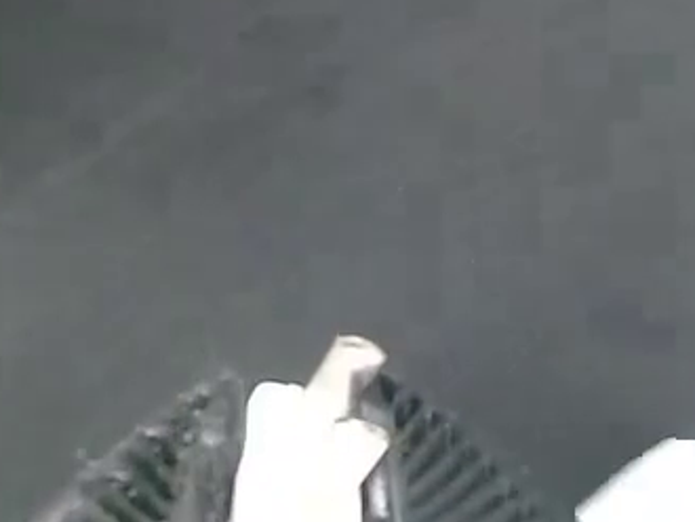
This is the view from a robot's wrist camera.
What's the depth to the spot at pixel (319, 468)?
12.2 centimeters
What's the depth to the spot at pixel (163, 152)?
20.4 centimeters
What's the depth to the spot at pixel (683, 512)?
24.7 centimeters
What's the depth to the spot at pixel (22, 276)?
19.8 centimeters
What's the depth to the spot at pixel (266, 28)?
20.8 centimeters
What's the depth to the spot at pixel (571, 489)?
24.7 centimeters
